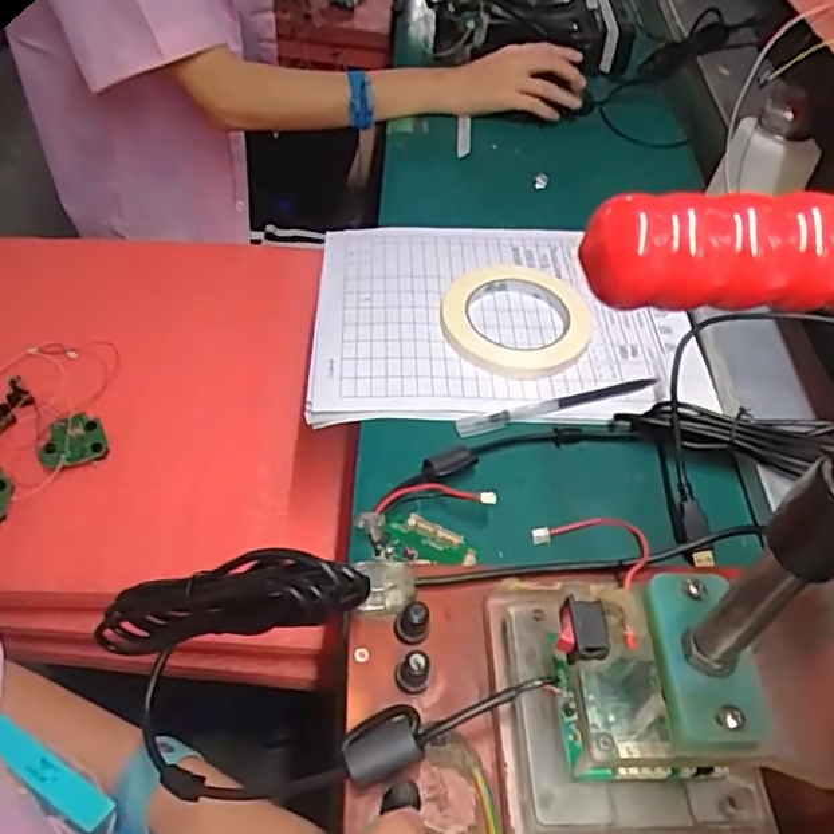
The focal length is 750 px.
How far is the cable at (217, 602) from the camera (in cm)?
34.9
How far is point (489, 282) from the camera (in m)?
0.563
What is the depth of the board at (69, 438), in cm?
66.2
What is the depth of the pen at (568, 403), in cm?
53.8
